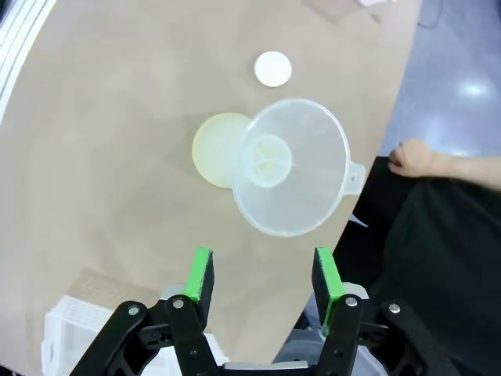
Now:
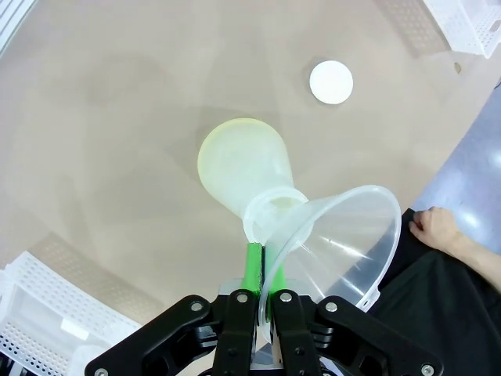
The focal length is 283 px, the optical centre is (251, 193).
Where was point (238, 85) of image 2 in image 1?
[201, 94]
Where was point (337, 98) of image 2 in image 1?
[282, 80]
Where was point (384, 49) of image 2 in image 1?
[307, 27]
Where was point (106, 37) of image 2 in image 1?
[85, 89]
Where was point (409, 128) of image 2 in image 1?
[351, 82]
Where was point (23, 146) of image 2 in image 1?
[39, 200]
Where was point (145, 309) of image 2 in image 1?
hidden
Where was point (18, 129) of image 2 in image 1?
[30, 187]
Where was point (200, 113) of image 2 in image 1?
[179, 126]
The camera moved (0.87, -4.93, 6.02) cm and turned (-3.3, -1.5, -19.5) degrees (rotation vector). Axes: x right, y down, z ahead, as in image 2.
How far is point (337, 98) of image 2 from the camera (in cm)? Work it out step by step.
In image 1: (282, 80)
Lens distortion: too large to triangulate
Depth ≈ 32.3 cm
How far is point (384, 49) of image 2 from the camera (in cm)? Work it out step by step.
In image 1: (307, 27)
Lens distortion: too large to triangulate
Depth ≈ 31.4 cm
